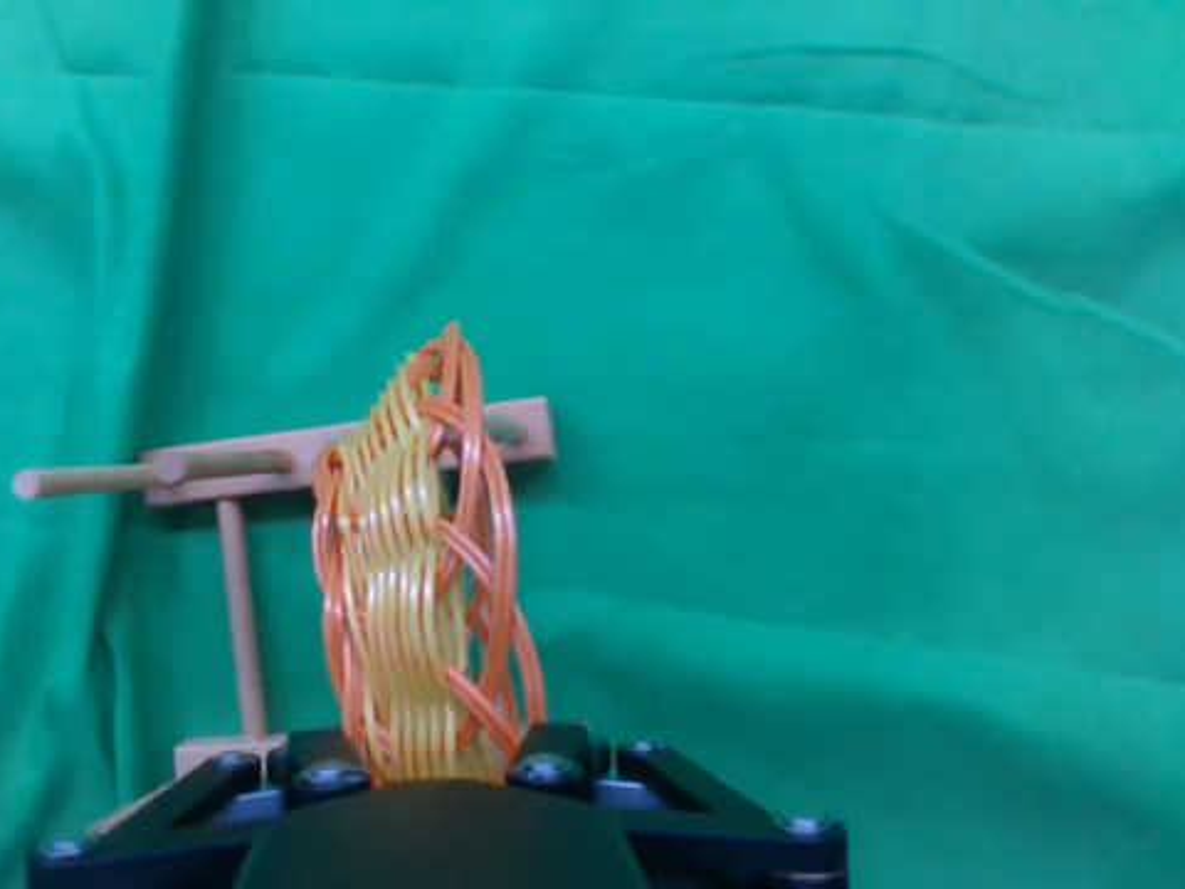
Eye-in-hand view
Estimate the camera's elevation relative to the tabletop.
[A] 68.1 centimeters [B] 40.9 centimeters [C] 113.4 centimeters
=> B
